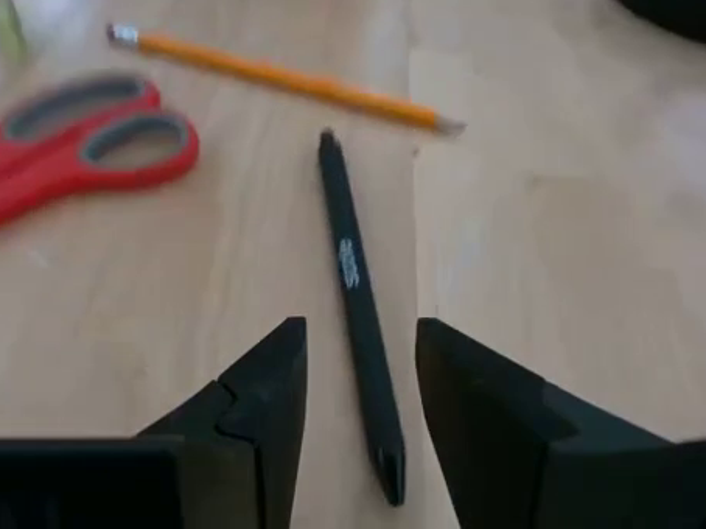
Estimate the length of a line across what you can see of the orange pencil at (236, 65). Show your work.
Actual size ~ 18.7 cm
Opposite edges: (108, 31), (464, 126)
Size in the image = sqrt((464 - 108)**2 + (126 - 31)**2) = 368 px
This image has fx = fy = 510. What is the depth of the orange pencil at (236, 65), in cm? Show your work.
Depth = focal length * actual size / size in the image = 510 * 18.7 / 368 = 25.9 cm
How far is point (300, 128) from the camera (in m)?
0.22
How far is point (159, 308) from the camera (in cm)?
15.7
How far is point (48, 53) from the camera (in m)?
0.25
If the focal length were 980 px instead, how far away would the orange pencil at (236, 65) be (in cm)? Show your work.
Depth = focal length * actual size / size in the image = 980 * 18.7 / 368 = 49.8 cm
